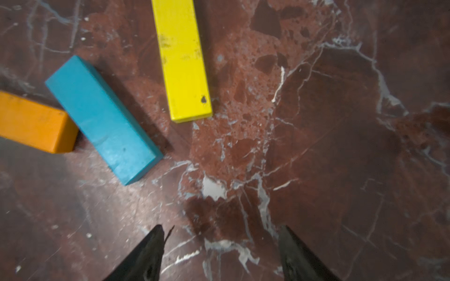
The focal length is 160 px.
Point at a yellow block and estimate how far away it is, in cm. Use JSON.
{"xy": [178, 39], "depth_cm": 11.2}
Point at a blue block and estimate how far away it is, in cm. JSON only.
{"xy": [106, 123], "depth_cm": 11.0}
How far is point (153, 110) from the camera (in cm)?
12.4
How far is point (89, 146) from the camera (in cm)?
12.4
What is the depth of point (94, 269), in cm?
11.9
